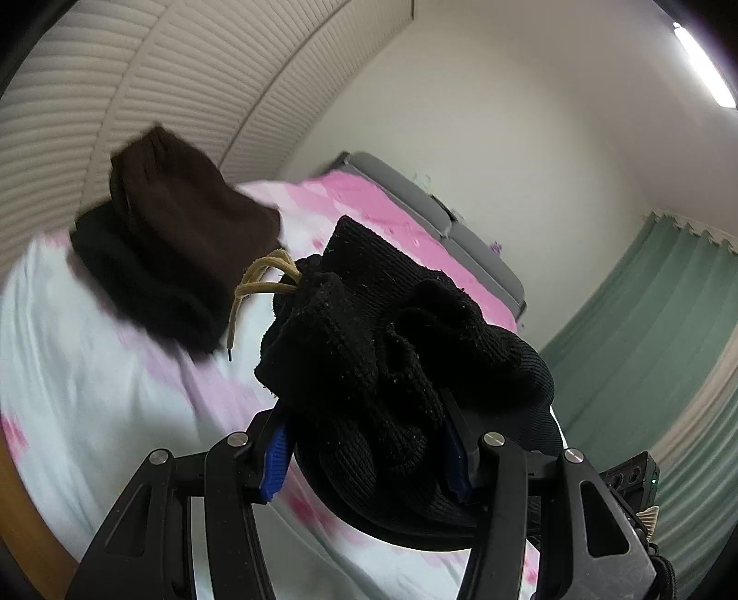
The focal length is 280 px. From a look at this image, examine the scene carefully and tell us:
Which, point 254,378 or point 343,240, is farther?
point 254,378

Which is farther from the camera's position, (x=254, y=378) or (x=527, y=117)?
(x=527, y=117)

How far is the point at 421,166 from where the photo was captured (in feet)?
6.78

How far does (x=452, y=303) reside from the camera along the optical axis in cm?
10.8

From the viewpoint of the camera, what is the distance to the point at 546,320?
7.797ft

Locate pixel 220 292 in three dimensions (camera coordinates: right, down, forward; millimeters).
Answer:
(-165, -24, 294)

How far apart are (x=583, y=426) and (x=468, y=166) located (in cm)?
224.4

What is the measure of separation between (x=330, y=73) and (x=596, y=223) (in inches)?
102.91

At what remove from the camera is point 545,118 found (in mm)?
1686

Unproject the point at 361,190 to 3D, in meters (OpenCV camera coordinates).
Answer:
(-0.024, -0.704, 1.525)

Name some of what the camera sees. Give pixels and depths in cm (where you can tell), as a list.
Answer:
- black knit pants (392, 351): 10.2 cm
- tan drawstring (258, 286)
- dark brown garment (184, 231): 26.6 cm
- bed (115, 369)

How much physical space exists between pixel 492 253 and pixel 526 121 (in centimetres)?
128.3

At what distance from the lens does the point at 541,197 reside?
1989 millimetres

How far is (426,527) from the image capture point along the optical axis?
87mm

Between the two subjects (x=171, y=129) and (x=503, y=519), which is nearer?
(x=503, y=519)

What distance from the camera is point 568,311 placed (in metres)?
2.28

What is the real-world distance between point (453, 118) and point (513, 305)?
163.4cm

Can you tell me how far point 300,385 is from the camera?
92 mm
